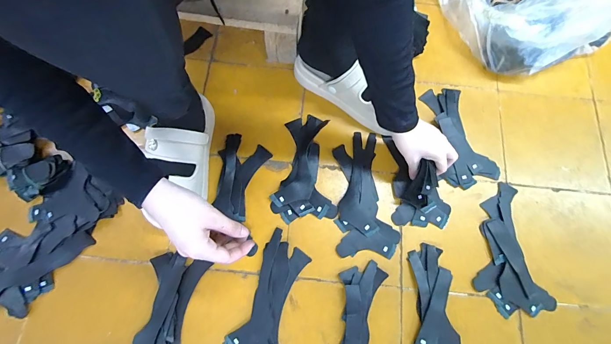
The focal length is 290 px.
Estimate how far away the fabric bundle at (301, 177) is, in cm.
54.6
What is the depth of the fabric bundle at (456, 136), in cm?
57.1
